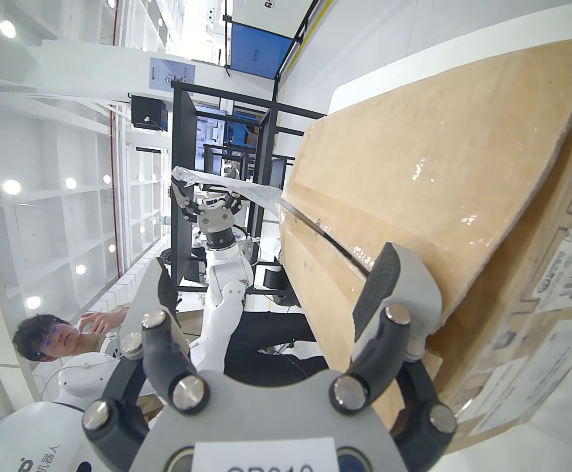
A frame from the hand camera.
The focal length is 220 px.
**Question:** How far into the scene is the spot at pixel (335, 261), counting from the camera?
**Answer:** It's 17.7 cm away.

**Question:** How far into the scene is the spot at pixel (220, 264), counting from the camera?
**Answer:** It's 46.0 cm away.

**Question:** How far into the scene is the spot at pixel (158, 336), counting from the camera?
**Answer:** It's 7.2 cm away.

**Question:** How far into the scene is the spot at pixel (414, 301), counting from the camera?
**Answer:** It's 7.7 cm away.

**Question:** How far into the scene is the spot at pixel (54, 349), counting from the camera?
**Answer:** It's 83.8 cm away.

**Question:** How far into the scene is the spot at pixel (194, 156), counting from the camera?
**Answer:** It's 98.0 cm away.

